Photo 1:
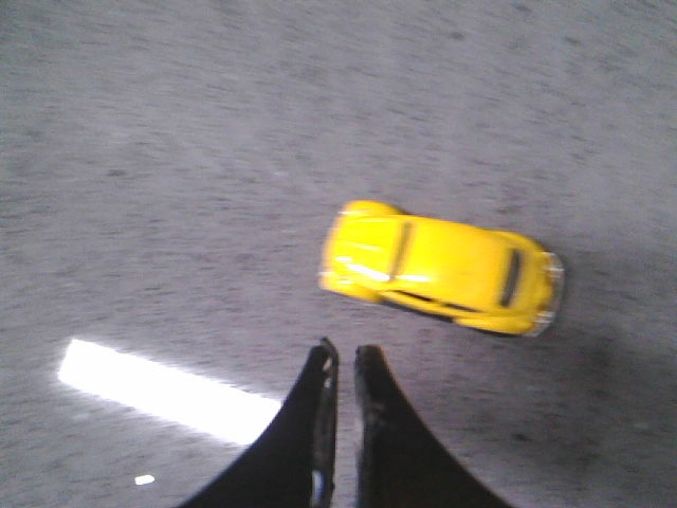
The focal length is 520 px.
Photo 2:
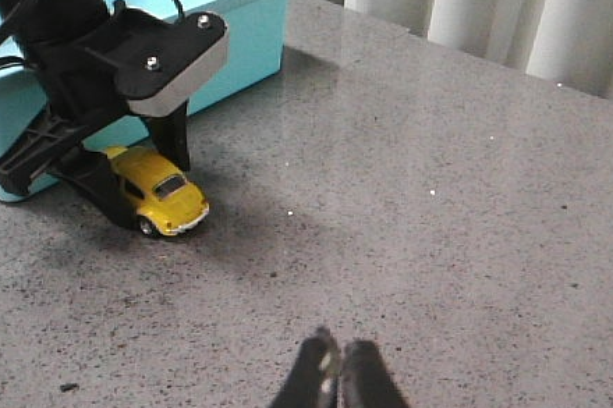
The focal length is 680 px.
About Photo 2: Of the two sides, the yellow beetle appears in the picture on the left.
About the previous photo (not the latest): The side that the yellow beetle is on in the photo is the right.
